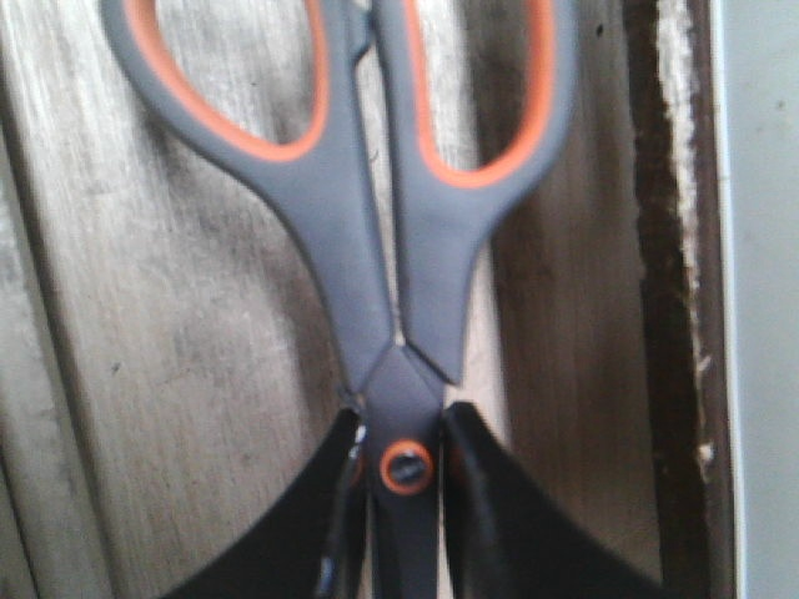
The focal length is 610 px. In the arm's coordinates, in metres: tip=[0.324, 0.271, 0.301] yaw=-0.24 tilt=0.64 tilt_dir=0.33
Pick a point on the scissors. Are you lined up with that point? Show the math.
Scissors: pixel (397, 456)
Going straight down, the gripper lands at: (407, 452)
Offset right in the picture ≈ -0.008 m
Offset up in the picture ≈ 0.002 m
Picture right, in the arm's axes = (cos(yaw), sin(yaw)) = (cos(-0.24), sin(-0.24)) = (0.971, -0.238)
Picture up, in the arm's axes = (-sin(yaw), cos(yaw)) = (0.238, 0.971)
Move = offset right * picture right + offset up * picture up = -0.008 * (0.971, -0.238) + 0.002 * (0.238, 0.971) = (-0.007, 0.004) m
New position = tip + move = (0.324, 0.271) + (-0.007, 0.004) = (0.317, 0.275) m
Length of the move = sqrt((-0.007)^2 + 0.004^2) = 0.008 m
Lined up (within 0.02 m)? 0.008 < 0.02, so yes
